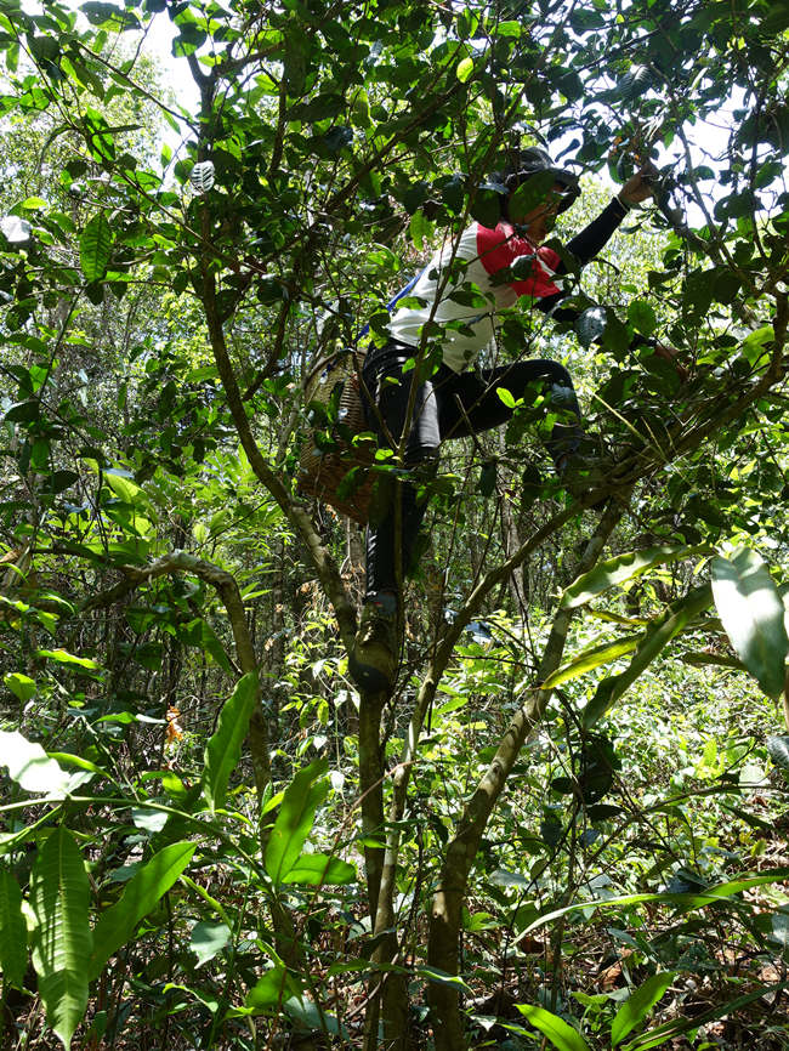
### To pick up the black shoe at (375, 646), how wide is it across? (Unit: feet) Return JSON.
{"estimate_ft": 0.4}

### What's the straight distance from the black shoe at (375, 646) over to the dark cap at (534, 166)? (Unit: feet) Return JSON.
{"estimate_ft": 4.4}

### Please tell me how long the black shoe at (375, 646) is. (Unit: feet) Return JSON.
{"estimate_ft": 0.8}

